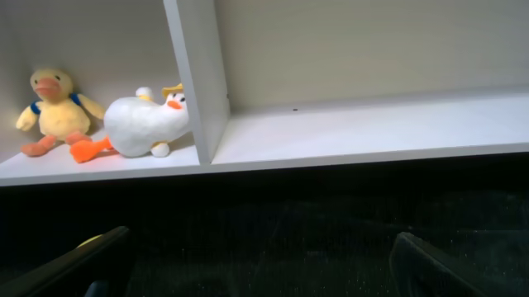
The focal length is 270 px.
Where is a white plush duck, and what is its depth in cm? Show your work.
Pixel: (145, 124)
Opposite edges: (126, 98), (131, 156)
Span in the image = sqrt((131 - 126)**2 + (156 - 98)**2) = 58 px
True span ~ 7.3 cm
Distance = focal length * true span / span in the image = 270 * 7.3 / 58 = 34.0 cm
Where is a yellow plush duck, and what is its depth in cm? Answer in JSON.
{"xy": [63, 120], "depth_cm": 39.6}
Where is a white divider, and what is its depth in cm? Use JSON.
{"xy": [192, 17], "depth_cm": 28.9}
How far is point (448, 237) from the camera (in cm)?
29.7
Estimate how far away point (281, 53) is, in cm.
43.9
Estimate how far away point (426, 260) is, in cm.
7.8
